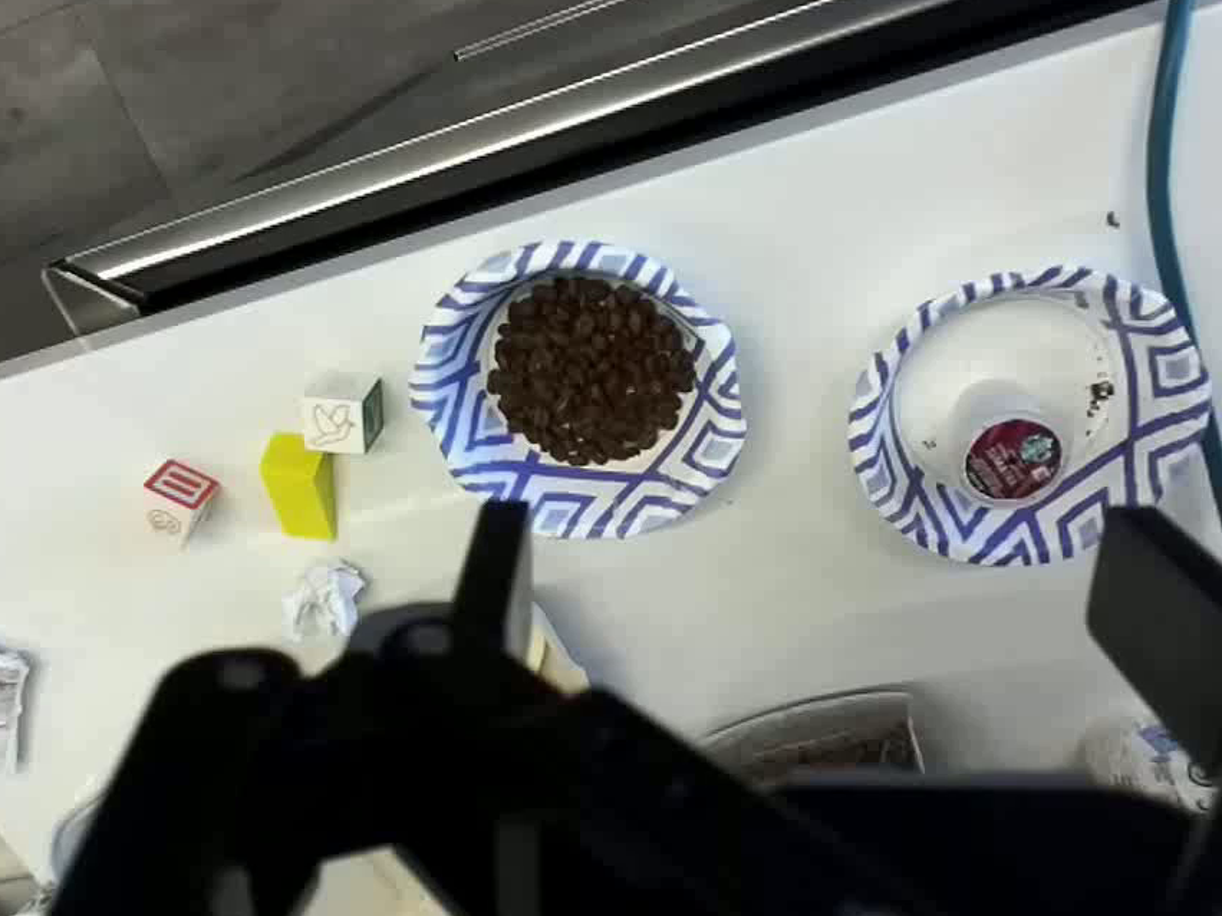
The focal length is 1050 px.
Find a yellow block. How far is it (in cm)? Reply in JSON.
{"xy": [299, 490], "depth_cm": 50.7}
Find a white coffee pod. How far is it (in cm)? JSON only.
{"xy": [1014, 458], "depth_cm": 44.9}
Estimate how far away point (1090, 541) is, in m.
0.471
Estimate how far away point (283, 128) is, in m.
1.251
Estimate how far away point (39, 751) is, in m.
0.656
